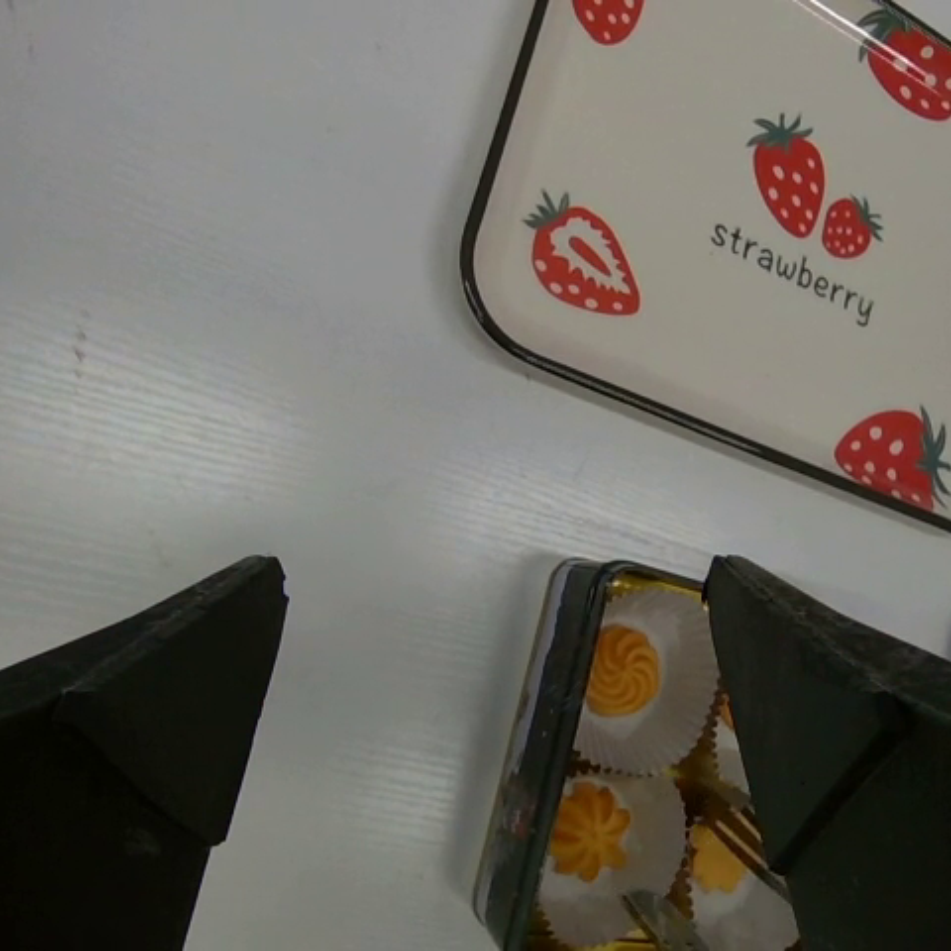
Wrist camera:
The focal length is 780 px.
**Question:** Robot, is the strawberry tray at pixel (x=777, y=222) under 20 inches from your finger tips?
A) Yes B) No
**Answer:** A) Yes

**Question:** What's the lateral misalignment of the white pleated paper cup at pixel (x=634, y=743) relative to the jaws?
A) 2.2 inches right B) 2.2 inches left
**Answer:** A) 2.2 inches right

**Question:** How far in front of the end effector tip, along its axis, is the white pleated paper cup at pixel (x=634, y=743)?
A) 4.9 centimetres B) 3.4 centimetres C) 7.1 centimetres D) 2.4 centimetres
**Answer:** A) 4.9 centimetres

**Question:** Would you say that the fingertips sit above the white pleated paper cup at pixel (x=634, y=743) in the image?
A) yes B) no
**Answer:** A) yes

